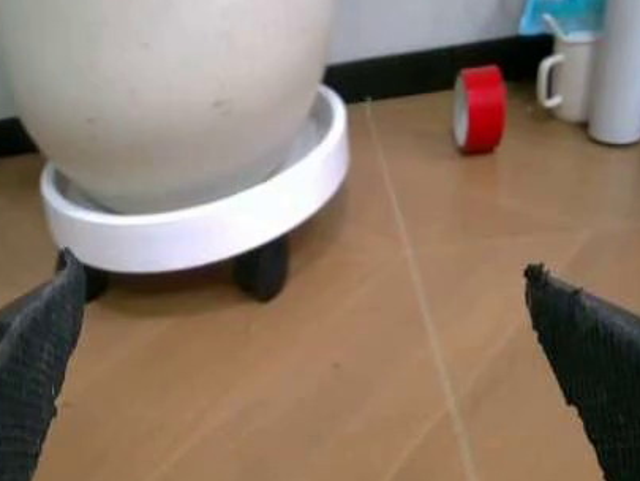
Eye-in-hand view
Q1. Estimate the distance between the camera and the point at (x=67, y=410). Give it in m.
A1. 0.476

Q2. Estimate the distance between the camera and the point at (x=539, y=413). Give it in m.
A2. 0.445

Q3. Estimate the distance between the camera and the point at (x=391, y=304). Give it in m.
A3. 0.563

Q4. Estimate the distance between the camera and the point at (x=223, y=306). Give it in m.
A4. 0.581

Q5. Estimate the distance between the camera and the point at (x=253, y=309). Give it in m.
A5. 0.573

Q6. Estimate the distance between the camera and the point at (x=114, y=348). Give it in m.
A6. 0.537

